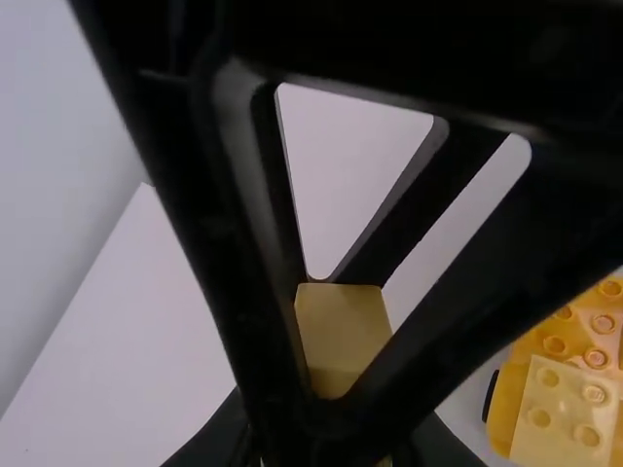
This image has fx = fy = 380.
> Point column 91, row 67 — depth?
36.9 cm
> Which is nearest the camera out of point column 103, row 335 and point column 420, row 142?
point column 420, row 142
> How much distance separates the camera from point column 49, row 40?
33.8 cm
